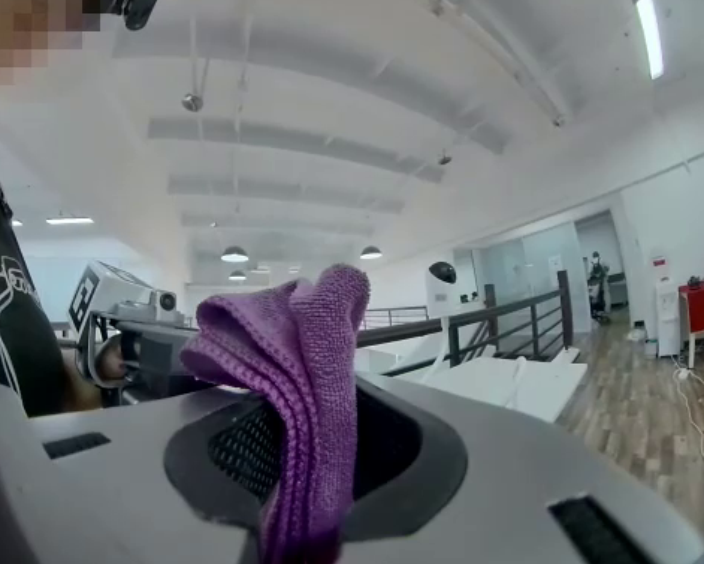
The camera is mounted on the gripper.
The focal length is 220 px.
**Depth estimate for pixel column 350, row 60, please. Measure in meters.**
The camera is 1.93 m from pixel column 350, row 60.

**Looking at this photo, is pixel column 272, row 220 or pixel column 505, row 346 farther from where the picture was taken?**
The farther one is pixel column 272, row 220.

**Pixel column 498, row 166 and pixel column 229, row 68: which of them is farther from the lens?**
Pixel column 498, row 166 is the farther one.

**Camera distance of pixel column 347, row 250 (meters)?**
Somewhere near 7.96 m.

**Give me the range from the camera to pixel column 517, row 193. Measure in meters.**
Close to 3.66 m.

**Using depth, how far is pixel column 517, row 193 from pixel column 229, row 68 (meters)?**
The distance is about 5.02 m.

